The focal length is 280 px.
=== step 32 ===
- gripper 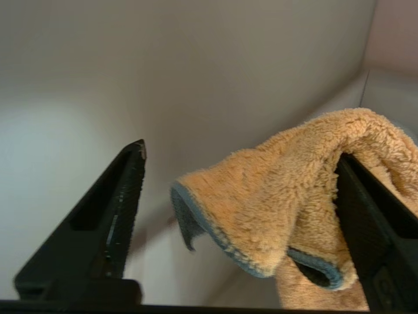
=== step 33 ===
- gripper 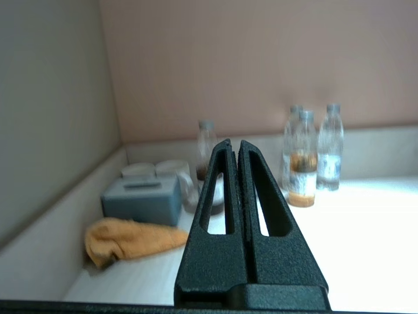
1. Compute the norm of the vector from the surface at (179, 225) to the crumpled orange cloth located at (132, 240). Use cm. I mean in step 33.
13.0
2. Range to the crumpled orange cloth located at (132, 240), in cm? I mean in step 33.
55.5
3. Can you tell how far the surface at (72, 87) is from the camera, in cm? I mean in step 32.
14.2
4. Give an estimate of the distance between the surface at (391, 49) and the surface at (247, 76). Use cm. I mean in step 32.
21.2
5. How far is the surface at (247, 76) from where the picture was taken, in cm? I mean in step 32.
23.6
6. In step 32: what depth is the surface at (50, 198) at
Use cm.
16.0
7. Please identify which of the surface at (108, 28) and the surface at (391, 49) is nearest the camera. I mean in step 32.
surface at (108, 28)
